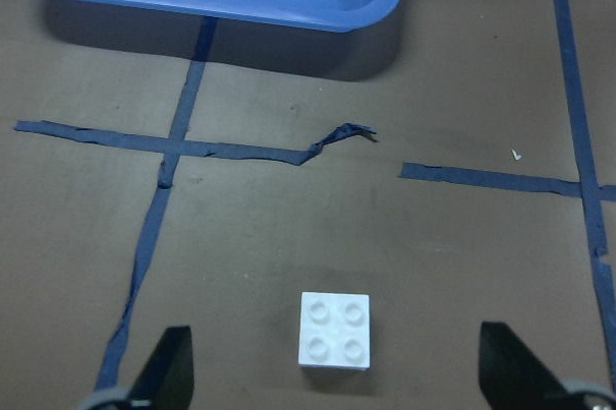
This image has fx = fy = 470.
Prompt: What is the two-direction offset between the gripper axis and the block? Give it in cm.
Response: Needs 0.4 centimeters right and 2.5 centimeters down to point at the block.

